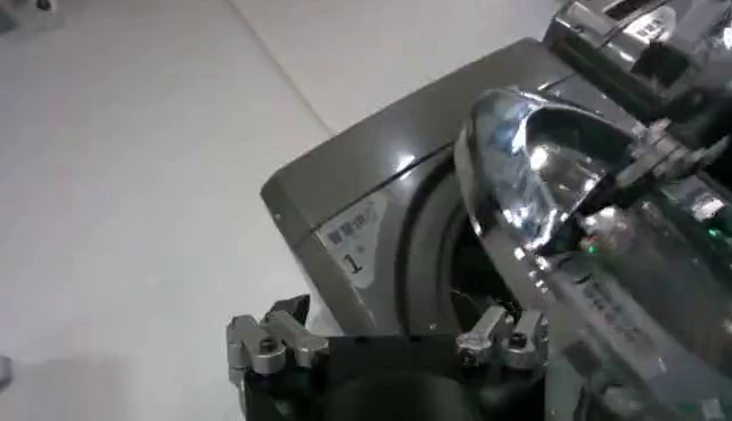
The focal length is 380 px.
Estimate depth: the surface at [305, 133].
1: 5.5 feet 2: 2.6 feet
1
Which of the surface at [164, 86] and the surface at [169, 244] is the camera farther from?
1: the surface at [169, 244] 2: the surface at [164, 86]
2
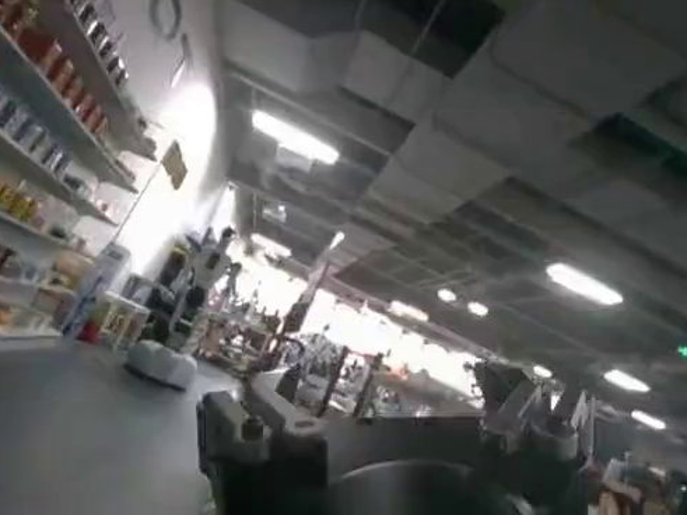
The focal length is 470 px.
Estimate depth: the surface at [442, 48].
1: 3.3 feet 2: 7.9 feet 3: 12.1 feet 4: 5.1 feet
3
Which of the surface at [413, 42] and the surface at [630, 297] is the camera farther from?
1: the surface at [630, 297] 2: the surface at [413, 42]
1
